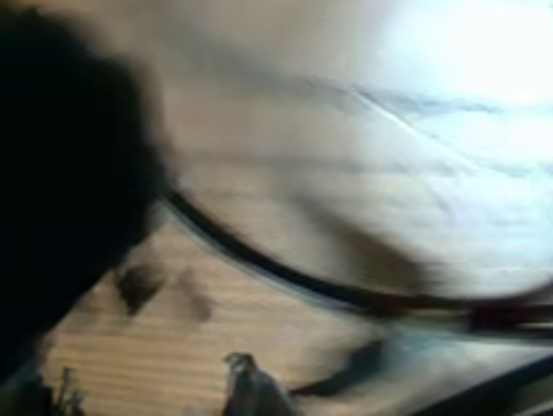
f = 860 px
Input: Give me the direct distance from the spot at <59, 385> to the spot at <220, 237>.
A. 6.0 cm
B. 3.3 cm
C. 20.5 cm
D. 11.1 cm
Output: D
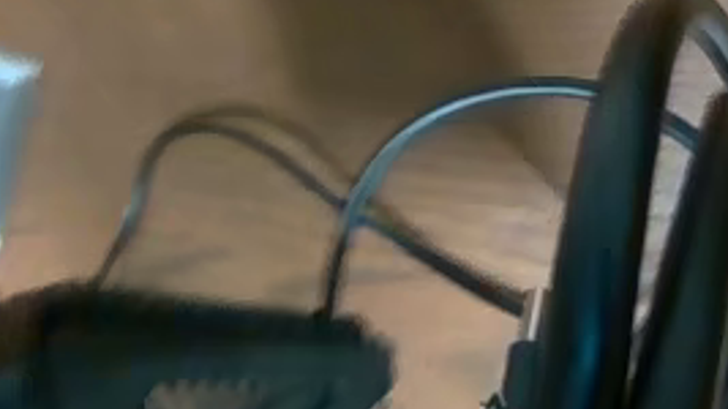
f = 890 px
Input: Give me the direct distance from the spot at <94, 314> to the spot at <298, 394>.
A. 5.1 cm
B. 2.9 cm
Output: A
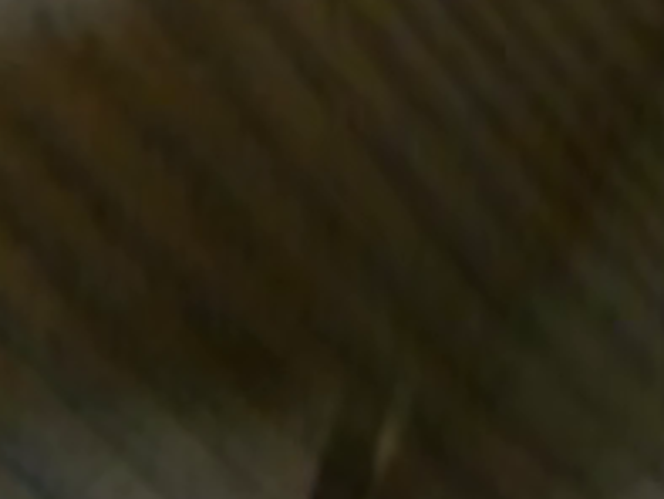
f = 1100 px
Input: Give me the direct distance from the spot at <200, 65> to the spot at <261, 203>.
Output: 1.2 cm
